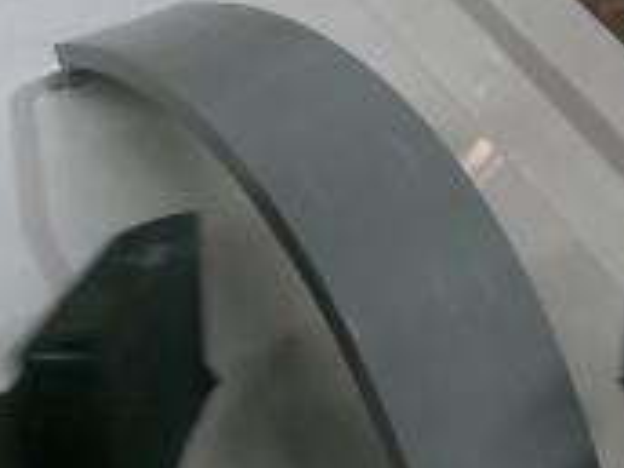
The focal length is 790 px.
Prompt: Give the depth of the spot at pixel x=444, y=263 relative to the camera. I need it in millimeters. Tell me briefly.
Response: The spot at pixel x=444, y=263 sits 87 millimeters from the camera.

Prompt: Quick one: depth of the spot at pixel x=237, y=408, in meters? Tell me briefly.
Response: The spot at pixel x=237, y=408 is at a depth of 0.124 meters.

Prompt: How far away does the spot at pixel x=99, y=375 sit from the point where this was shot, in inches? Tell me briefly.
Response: From the viewpoint of this photo, the spot at pixel x=99, y=375 is 2.6 inches away.

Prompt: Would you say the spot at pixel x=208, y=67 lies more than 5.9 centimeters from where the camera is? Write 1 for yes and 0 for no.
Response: 1

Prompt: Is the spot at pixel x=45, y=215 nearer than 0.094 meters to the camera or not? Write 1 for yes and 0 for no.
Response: 0

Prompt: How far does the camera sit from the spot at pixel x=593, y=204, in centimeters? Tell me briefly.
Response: From the lens, the spot at pixel x=593, y=204 is about 14.5 centimeters away.

